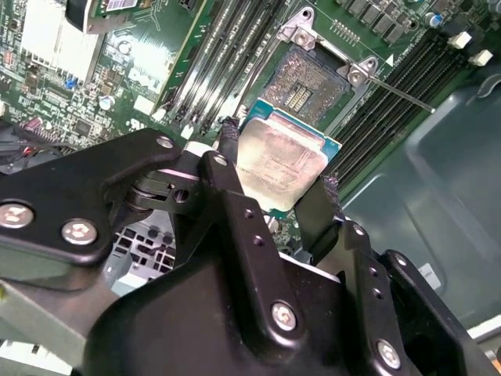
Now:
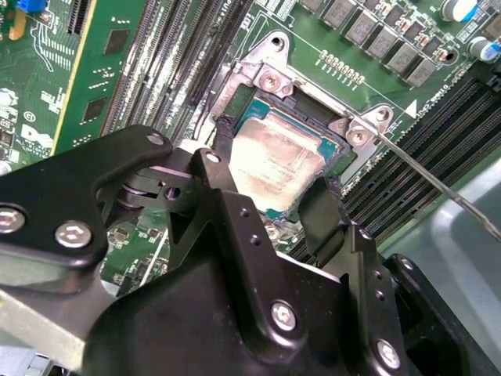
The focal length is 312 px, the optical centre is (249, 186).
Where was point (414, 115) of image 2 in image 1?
[392, 64]
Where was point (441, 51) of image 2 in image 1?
[408, 21]
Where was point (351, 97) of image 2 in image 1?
[351, 51]
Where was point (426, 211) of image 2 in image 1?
[401, 138]
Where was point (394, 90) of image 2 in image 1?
[378, 46]
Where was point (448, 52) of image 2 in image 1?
[411, 21]
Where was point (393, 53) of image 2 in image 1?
[377, 21]
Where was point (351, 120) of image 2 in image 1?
[351, 66]
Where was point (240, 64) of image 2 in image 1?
[283, 27]
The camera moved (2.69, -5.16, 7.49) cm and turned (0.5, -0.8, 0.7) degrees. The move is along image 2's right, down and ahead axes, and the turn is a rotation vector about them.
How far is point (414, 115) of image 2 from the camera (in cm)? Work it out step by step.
In image 1: (392, 64)
Lens distortion: small
Without the rotation = (392, 64) rotated by (-0.5, 0.8, -0.7) degrees = (395, 65)
Disparity in y = 65 - 115 = -50 px
Pixels from centre = 65 - 186 = -121 px
Depth = (focal length · move down - pixels from centre · move ahead) / disparity = (312 · (-5.16) - (-121) · 7.49) / (-50) = (-1609.92 - (-906.29)) / (-50) = -703.63 / (-50) = 14.1 cm
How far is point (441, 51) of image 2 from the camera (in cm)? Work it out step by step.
In image 1: (408, 21)
Lens distortion: small
Without the rotation = (408, 21) rotated by (-0.5, 0.8, -0.7) degrees = (411, 21)
Disparity in x = 411 - 441 = -30 px
Pixels from centre = 411 - 249 = 162 px
Depth = (focal length · move right - pixels from centre · move ahead) / disparity = (312 · 2.69 - 162 · 7.49) / (-30) = (839.28 - 1213.38) / (-30) = -374.1 / (-30) = 12.5 cm
